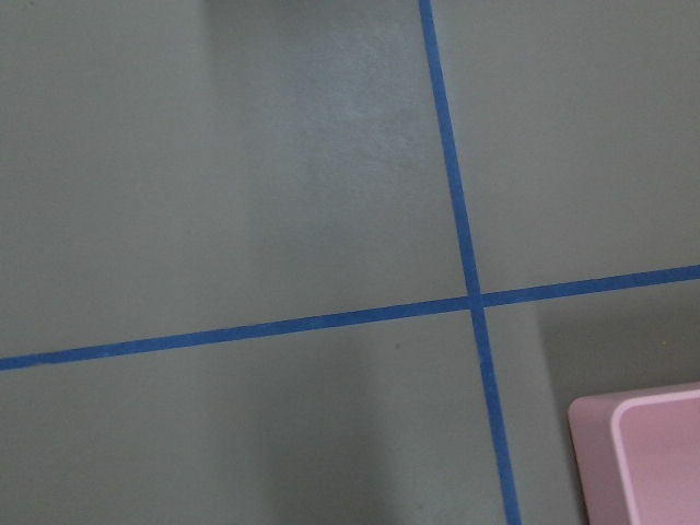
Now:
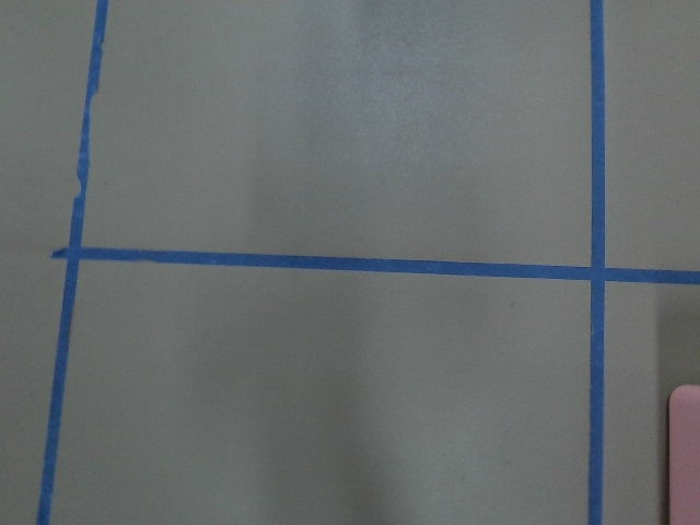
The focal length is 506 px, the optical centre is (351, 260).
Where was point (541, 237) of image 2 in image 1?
[416, 275]
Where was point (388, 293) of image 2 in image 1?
[278, 356]
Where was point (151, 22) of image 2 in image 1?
[25, 137]
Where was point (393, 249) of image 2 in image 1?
[276, 312]
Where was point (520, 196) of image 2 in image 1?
[388, 239]
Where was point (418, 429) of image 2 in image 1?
[326, 489]
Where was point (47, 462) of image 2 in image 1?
out of view
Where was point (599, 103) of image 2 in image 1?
[449, 138]
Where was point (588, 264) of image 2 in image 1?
[465, 293]
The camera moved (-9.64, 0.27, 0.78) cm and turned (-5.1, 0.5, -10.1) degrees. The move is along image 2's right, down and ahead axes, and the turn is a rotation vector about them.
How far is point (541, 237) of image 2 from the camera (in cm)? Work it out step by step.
In image 1: (416, 275)
Lens distortion: small
Without the rotation = (416, 275) rotated by (5.1, -0.5, 10.1) degrees = (412, 241)
Parallax in x = 412 − 541 = -129 px
Pixels from centre = 412 − 351 = 61 px
Depth = (focal length × move right − pixels from centre × move ahead) / parallax = (506 × (-9.64) − 61 × 0.78) / (-129) = (-4877.84 − 47.58) / (-129) = -4925.42 / (-129) = 38.2 cm
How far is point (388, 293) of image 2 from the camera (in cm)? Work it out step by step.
In image 1: (278, 356)
Lens distortion: small
Without the rotation = (278, 356) rotated by (5.1, -0.5, 10.1) degrees = (263, 296)
Parallax in x = 263 − 388 = -125 px
Pixels from centre = 263 − 351 = -88 px
Depth = (focal length × move right − pixels from centre × move ahead) / parallax = (506 × (-9.64) − (-88) × 0.78) / (-125) = (-4877.84 − (-68.64)) / (-125) = -4809.2 / (-125) = 38.5 cm
